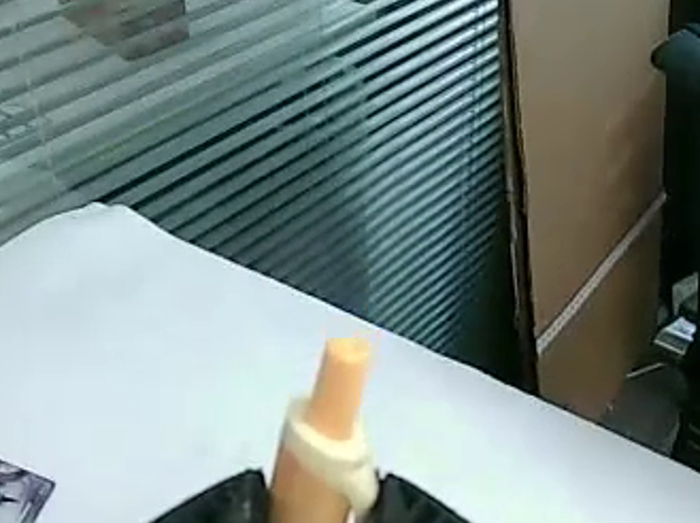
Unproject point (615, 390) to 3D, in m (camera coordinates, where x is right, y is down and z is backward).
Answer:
(0.413, 0.200, -1.481)

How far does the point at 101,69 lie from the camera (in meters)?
0.786

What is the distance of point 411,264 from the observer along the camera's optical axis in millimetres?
1214

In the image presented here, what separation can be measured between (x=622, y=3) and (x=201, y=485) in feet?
3.017

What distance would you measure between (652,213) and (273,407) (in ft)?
3.413

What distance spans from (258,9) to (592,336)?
72.7cm

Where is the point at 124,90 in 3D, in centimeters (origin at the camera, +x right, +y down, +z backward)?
(-18.7, -14.1, -81.1)

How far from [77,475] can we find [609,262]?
0.990 meters

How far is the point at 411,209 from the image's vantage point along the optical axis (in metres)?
1.175

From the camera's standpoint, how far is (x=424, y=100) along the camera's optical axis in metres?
1.124

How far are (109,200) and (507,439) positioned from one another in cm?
43.5

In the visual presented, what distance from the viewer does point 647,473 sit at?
20.74 inches

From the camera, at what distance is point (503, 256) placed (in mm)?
1351

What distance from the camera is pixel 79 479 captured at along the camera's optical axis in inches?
21.32

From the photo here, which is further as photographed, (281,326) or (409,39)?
(409,39)

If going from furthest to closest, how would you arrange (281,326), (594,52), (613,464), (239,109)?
(594,52)
(239,109)
(281,326)
(613,464)

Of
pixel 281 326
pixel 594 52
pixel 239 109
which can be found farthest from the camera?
pixel 594 52

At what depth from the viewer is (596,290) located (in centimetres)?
135.2

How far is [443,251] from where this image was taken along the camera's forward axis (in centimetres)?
126.4

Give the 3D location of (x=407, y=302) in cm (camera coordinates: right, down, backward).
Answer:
(7.4, 5.4, -123.8)

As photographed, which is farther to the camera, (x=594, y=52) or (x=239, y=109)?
(x=594, y=52)

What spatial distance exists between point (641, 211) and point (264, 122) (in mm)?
718

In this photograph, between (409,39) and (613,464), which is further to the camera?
(409,39)
